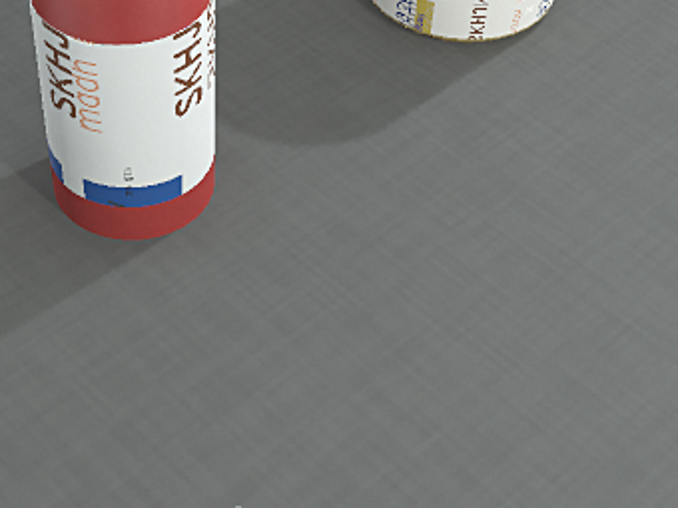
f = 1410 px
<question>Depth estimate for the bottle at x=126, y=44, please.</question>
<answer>38.3 cm</answer>
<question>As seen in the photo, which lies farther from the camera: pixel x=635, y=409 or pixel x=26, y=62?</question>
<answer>Pixel x=26, y=62</answer>
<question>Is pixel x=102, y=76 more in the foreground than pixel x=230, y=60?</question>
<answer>Yes</answer>
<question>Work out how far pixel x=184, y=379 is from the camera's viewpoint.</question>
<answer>40.7 cm</answer>
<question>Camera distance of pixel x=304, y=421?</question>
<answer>40.0 cm</answer>
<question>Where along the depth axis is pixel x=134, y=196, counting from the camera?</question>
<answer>42.7 cm</answer>
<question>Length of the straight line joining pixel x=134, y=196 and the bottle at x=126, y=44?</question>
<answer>5.9 cm</answer>
